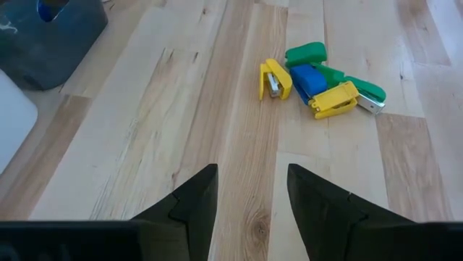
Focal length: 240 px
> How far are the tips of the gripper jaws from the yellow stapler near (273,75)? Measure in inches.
5.3 inches.
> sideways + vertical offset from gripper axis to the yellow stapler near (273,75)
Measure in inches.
Right 1.1 inches and up 1.2 inches.
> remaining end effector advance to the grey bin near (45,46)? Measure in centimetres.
12.5 centimetres.
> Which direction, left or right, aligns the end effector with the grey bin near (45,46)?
Left.
